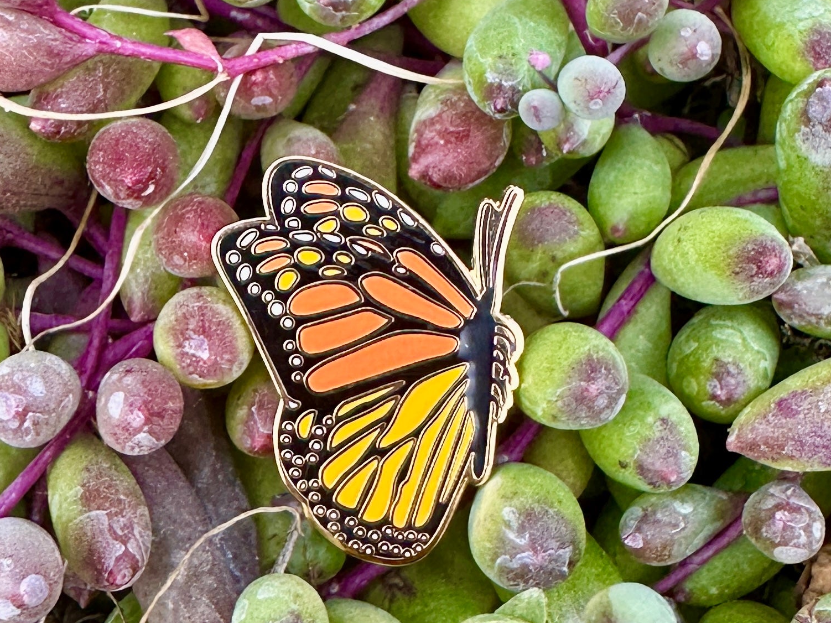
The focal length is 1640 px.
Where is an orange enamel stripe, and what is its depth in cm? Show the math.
Position in the image: (378, 358)
Edges: (306, 379), (455, 337)
Apparent size = √((455 − 306)² + (379 − 337)²) = 155 px
Physical size ≈ 1.2 cm
Distance from the camera = focal length × physical size / apparent size = 1640 × 1.2 / 155 = 12.7 cm
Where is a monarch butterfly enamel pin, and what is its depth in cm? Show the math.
Position in the image: (375, 351)
Edges: (327, 165), (423, 555)
Apparent size = √((423 − 327)² + (555 − 165)²) = 402 px
Physical size ≈ 3.2 cm
Distance from the camera = focal length × physical size / apparent size = 1640 × 3.2 / 402 = 13.1 cm
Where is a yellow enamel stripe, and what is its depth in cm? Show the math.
Position in the image: (422, 463)
Edges: (394, 525), (454, 395)
Apparent size = √((454 − 394)² + (525 − 395)²) = 143 px
Physical size ≈ 1.2 cm
Distance from the camera = focal length × physical size / apparent size = 1640 × 1.2 / 143 = 13.8 cm
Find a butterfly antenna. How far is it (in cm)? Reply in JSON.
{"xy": [493, 241], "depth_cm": 13.3}
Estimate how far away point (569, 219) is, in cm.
13.7
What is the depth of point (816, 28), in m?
0.137
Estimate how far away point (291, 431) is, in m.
0.130
